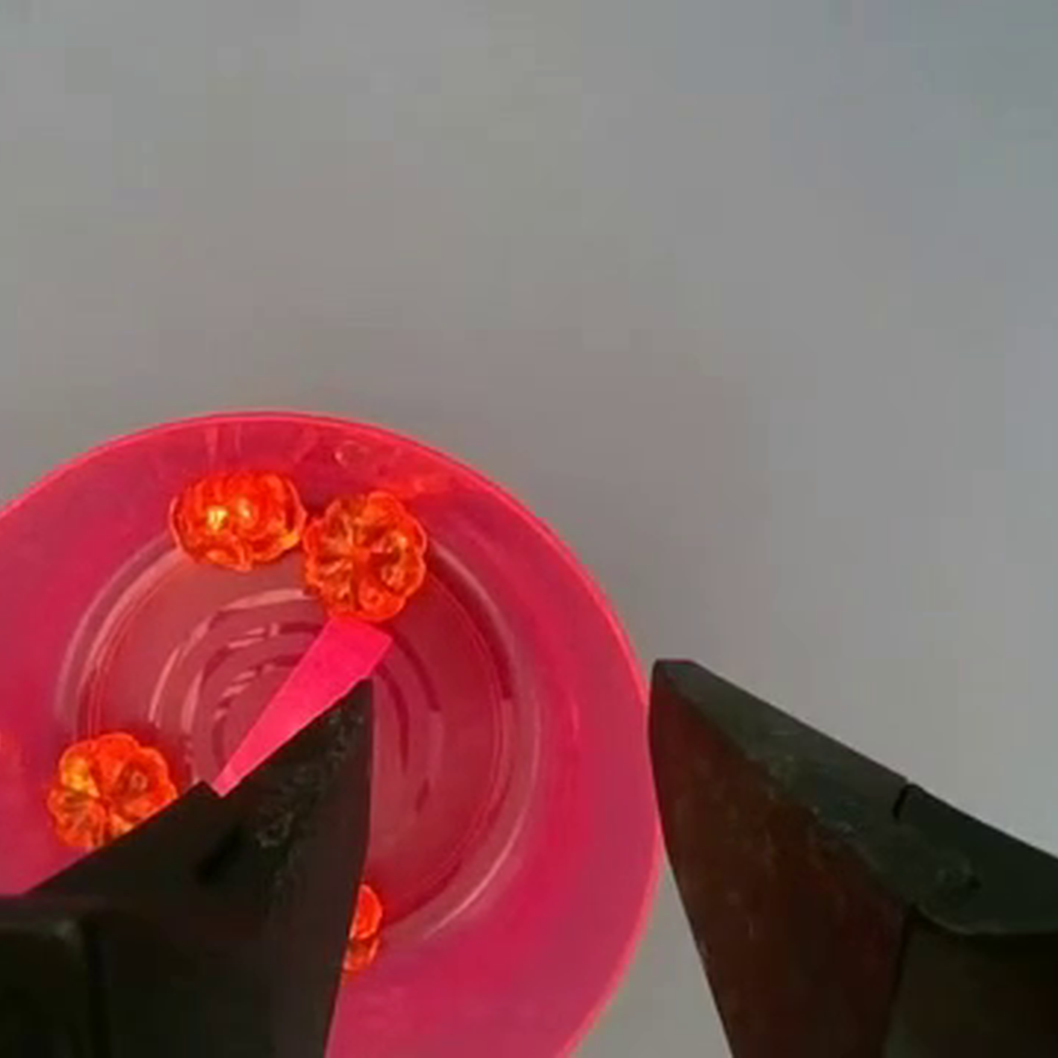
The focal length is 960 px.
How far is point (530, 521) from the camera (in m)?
0.143
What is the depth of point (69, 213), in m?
0.181
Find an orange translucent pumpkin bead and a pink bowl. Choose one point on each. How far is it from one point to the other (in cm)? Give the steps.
Orange translucent pumpkin bead: pixel (116, 789), depth: about 17.6 cm
Pink bowl: pixel (83, 636), depth: about 18.0 cm
Difference across the image: about 2.9 cm
Depth difference = 18.0 - 17.6 = 0.4 cm
Distance = sqrt(difference across the image^2 + depth difference^2) = sqrt(2.9^2 + 0.4^2) = 2.9 cm
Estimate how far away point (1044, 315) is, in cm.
18.8
